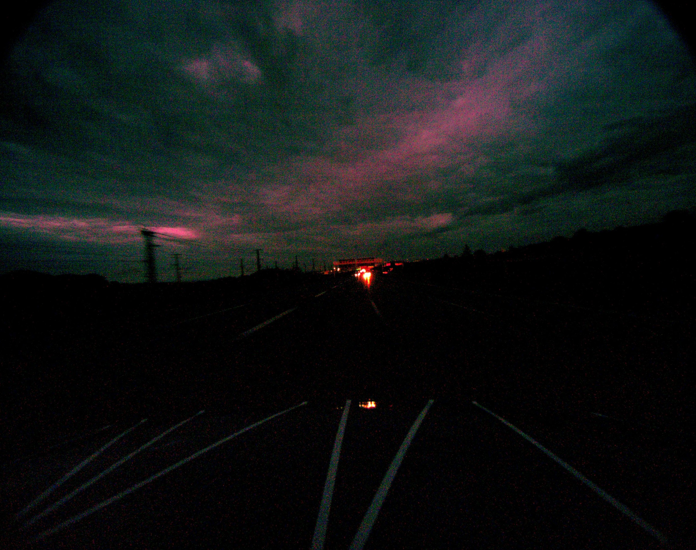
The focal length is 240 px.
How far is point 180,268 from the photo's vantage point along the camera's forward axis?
254 ft

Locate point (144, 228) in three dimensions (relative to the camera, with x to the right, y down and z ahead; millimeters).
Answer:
(-33445, -7979, 39812)

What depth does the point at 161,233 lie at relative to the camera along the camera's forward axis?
135 feet

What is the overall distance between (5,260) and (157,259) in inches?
596

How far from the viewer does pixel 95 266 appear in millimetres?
37130

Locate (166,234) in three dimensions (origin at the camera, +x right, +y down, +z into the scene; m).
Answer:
(-31.45, -7.35, 41.99)

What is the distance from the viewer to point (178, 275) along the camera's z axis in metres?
77.1

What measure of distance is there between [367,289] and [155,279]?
3743 cm

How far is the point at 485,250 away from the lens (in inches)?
2849

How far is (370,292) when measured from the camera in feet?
71.5

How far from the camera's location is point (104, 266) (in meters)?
38.1

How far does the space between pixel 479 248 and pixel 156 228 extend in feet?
257

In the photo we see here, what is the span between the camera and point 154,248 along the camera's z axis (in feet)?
133

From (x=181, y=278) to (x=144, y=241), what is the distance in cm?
4327

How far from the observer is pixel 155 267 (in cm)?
4091

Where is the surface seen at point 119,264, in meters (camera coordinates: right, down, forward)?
(-38.02, -2.17, 40.34)
